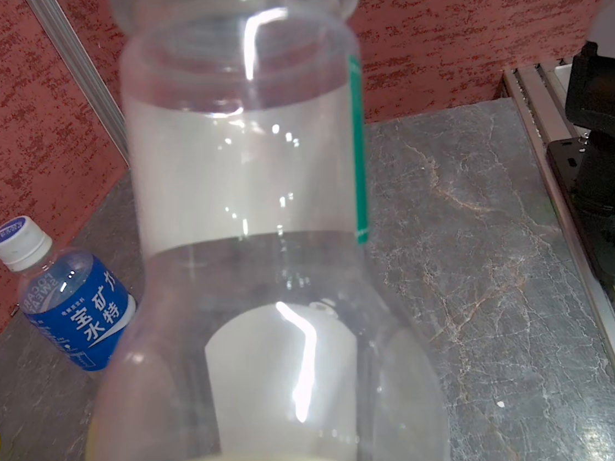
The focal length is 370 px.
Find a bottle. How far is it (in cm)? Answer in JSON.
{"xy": [73, 298], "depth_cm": 26.2}
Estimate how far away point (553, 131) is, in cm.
46.4
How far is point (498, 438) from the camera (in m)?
0.270
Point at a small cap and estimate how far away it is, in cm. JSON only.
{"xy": [18, 243], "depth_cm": 24.2}
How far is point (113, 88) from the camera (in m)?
0.752
